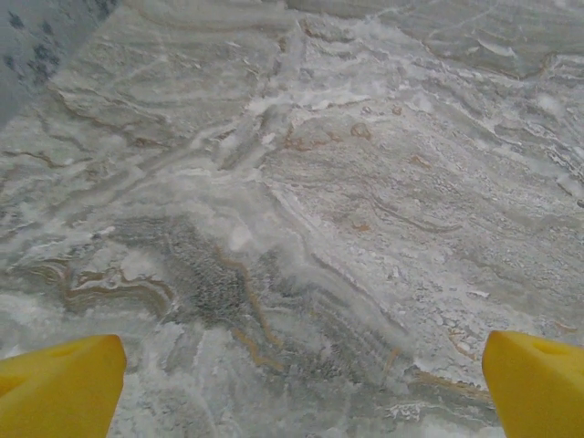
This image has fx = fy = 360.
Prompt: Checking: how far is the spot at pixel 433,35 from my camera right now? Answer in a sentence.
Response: The spot at pixel 433,35 appears at a camera distance of 30.1 centimeters.

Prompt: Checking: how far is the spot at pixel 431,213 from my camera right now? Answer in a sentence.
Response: The spot at pixel 431,213 appears at a camera distance of 20.2 centimeters.

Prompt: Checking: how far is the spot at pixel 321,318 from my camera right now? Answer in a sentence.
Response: The spot at pixel 321,318 appears at a camera distance of 16.9 centimeters.

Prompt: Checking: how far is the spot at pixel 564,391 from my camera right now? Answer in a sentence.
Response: The spot at pixel 564,391 appears at a camera distance of 6.6 centimeters.

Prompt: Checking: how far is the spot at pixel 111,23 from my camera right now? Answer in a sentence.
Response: The spot at pixel 111,23 appears at a camera distance of 31.0 centimeters.

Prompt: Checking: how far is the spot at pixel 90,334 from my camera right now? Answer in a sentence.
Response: The spot at pixel 90,334 appears at a camera distance of 16.5 centimeters.

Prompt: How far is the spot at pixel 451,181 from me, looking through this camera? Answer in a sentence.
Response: From the lens, the spot at pixel 451,181 is about 21.5 centimeters away.

